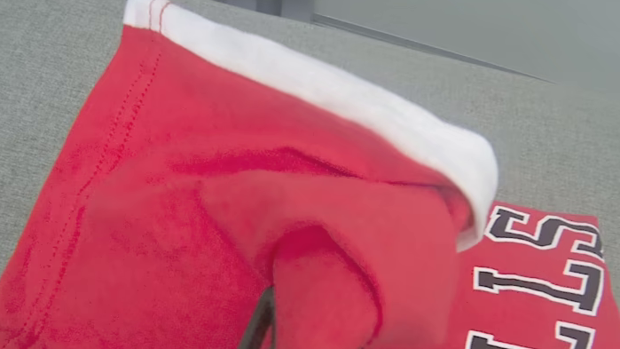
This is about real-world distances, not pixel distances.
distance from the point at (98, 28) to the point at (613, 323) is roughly 13 inches
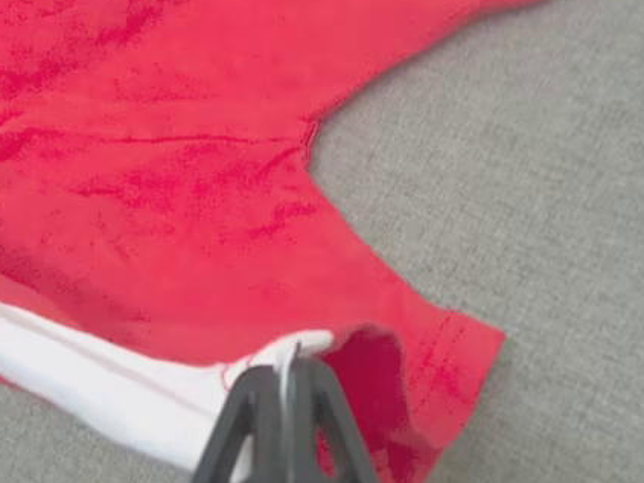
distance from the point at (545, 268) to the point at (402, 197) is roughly 2 inches
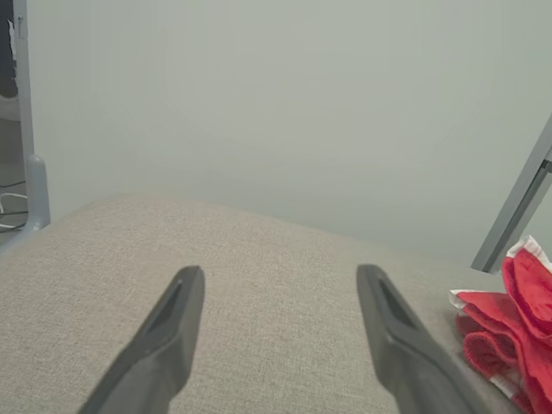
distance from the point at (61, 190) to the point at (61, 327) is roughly 26 inches
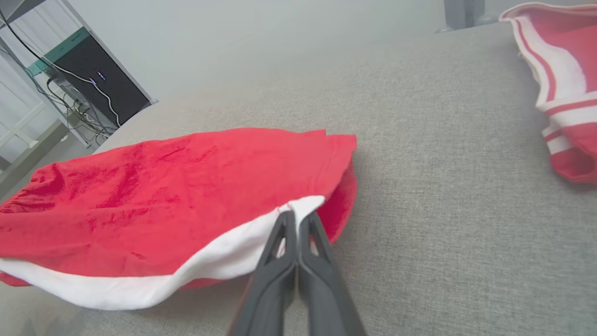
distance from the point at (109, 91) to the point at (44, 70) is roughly 11 inches
